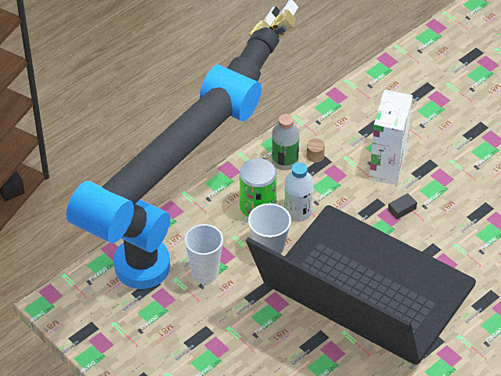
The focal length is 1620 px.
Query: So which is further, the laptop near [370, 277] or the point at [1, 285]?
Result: point at [1, 285]
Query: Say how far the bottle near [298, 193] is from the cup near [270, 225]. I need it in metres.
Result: 0.09
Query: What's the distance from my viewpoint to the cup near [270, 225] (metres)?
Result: 3.20
